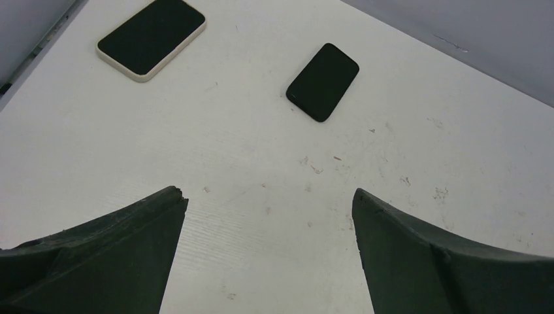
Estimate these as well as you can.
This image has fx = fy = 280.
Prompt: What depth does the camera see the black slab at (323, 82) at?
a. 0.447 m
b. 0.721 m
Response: a

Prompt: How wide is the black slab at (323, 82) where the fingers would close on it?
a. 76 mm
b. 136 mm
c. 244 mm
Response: a

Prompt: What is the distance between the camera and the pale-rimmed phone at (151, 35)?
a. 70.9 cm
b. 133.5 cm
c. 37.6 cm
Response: c

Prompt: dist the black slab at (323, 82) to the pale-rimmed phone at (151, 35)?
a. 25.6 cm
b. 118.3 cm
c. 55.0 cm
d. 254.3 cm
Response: a

